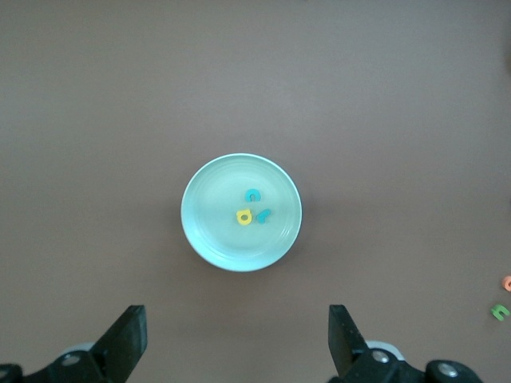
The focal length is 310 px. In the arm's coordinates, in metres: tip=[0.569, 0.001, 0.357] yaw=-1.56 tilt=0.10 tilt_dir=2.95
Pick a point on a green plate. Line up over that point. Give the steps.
Green plate: at (200, 230)
Where the gripper would land: (256, 191)
Error right in the image ≈ -0.097 m
Error up in the image ≈ -0.066 m
Image right, in the arm's axes = (cos(yaw), sin(yaw)) = (cos(-1.56), sin(-1.56)) = (0.011, -1.000)
Image up, in the arm's axes = (-sin(yaw), cos(yaw)) = (1.000, 0.011)
Move = error right × image right + error up × image up = -0.097 × (0.011, -1.000) + (-0.066) × (1.000, 0.011) = (-0.067, 0.096) m
Target = tip + move = (0.569, 0.001) + (-0.067, 0.096) = (0.502, 0.097) m
Distance to move = √((-0.067)² + 0.096²) = 0.117 m
Lined up already (within 0.02 m)? 0.117 ≥ 0.02, so no
